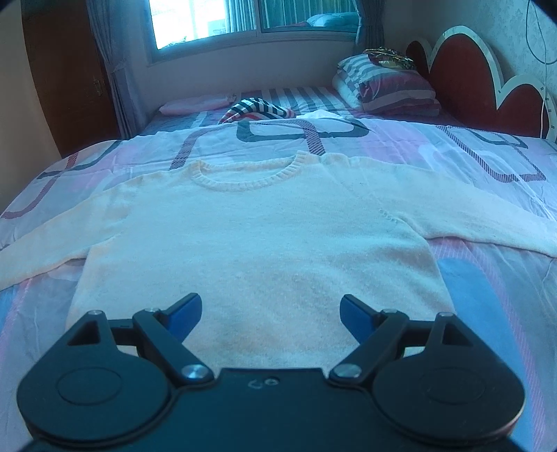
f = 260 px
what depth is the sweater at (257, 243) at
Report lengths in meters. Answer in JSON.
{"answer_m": 0.261}

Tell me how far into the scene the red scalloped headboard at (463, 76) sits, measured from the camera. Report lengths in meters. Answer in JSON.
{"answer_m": 0.978}

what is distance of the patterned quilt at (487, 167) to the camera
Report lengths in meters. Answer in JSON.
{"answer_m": 0.360}

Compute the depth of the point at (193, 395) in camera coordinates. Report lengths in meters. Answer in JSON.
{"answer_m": 0.051}

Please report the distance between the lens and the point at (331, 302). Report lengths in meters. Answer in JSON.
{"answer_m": 0.206}

